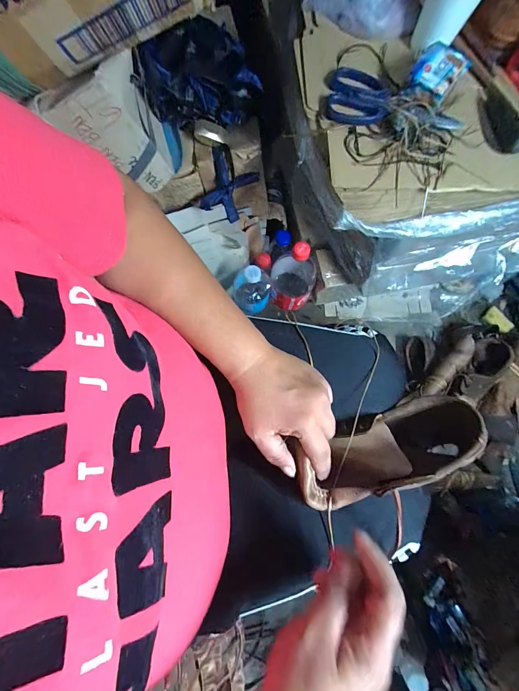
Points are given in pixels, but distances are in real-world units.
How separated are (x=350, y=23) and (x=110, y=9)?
31.0 centimetres

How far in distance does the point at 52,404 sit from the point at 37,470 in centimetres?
2.8

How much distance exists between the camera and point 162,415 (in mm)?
201

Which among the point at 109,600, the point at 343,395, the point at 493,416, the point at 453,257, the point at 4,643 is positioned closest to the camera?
the point at 4,643

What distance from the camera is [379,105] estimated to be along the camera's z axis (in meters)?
0.39

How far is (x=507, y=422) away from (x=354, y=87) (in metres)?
0.69

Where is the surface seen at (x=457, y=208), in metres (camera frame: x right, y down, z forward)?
(0.267, -0.185, 0.413)

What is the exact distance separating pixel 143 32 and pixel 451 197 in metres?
0.42

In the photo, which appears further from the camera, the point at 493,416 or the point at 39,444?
the point at 493,416

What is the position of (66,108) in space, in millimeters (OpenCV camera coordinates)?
(-224, -276, 354)

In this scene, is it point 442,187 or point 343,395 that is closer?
point 343,395

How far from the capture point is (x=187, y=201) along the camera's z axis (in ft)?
1.82

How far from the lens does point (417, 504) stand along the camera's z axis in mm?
319

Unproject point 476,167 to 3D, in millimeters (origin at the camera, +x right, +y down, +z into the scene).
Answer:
(275, -226, 388)

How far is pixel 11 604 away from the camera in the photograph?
0.11 meters

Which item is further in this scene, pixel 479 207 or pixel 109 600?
pixel 479 207

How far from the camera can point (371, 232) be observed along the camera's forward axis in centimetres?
40.4

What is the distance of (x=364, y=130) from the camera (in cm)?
39.0

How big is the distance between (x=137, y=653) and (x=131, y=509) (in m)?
0.07

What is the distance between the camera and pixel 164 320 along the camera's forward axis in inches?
10.97

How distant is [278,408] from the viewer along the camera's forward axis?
276mm

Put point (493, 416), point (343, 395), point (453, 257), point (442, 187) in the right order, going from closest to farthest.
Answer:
point (343, 395)
point (442, 187)
point (453, 257)
point (493, 416)

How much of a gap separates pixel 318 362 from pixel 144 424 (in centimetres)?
22.3
